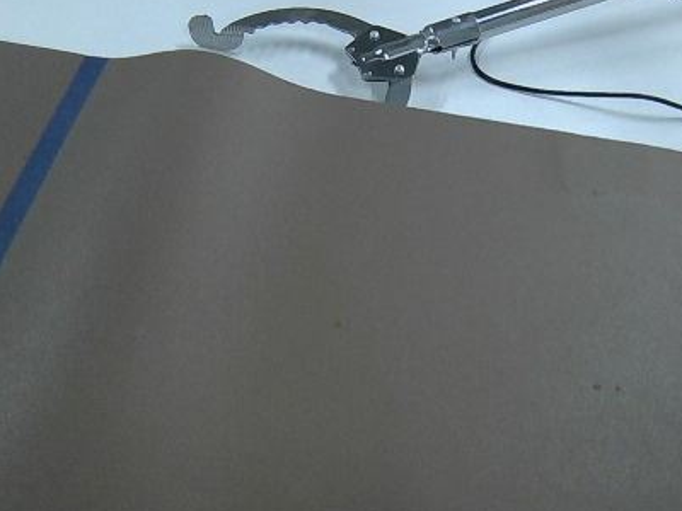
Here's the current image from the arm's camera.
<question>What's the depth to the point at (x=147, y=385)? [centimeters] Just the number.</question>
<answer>25.4</answer>
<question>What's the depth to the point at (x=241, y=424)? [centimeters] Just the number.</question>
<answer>24.7</answer>
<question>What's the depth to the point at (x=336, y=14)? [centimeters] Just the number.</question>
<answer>52.9</answer>
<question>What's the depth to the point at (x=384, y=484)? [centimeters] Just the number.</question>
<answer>23.6</answer>
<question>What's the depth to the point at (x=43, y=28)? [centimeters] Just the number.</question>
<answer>53.7</answer>
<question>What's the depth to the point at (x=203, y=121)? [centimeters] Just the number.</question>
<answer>32.9</answer>
